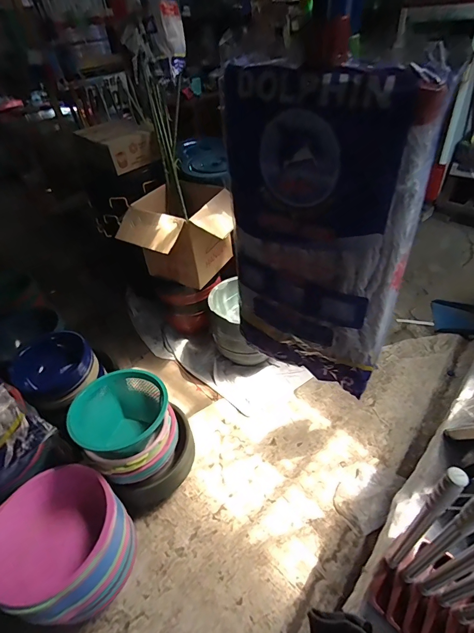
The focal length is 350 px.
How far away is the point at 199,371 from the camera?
1.89 metres

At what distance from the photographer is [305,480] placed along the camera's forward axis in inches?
58.69

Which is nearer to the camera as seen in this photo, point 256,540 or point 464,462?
point 464,462

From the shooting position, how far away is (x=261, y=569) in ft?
4.21

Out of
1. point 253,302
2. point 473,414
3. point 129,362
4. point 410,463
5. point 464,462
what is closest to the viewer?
point 253,302

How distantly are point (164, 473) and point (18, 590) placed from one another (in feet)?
1.77

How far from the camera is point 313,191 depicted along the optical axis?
0.27m

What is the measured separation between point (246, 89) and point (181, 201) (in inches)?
63.97

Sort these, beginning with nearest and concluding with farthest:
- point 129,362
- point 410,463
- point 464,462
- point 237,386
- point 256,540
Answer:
1. point 464,462
2. point 256,540
3. point 410,463
4. point 237,386
5. point 129,362

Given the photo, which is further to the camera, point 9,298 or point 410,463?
point 9,298

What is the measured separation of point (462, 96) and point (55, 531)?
9.609ft

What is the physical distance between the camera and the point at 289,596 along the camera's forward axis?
1220 millimetres

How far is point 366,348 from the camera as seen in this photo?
13.95 inches

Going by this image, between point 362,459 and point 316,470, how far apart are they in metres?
0.21

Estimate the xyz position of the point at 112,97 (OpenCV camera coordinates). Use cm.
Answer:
(-76.6, -134.6, 217.6)

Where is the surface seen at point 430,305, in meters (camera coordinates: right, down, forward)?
(1.188, -0.065, 2.173)

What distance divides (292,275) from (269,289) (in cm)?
3.9

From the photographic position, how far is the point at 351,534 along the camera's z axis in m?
1.34

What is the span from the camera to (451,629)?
0.78m

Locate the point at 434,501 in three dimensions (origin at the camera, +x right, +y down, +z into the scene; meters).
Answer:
(0.349, 0.325, 0.624)

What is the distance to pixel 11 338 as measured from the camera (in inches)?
70.66

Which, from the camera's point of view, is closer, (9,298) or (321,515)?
(321,515)

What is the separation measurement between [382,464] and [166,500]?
0.93 meters
